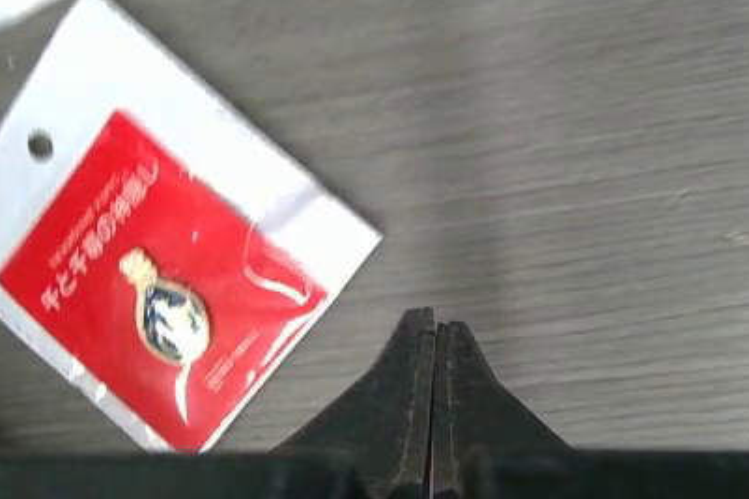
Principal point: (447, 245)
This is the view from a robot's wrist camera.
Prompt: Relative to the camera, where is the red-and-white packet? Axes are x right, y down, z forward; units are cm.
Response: [-9.0, -0.5, 20.9]

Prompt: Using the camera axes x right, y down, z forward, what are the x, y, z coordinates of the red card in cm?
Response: [-7.5, 3.6, 21.0]

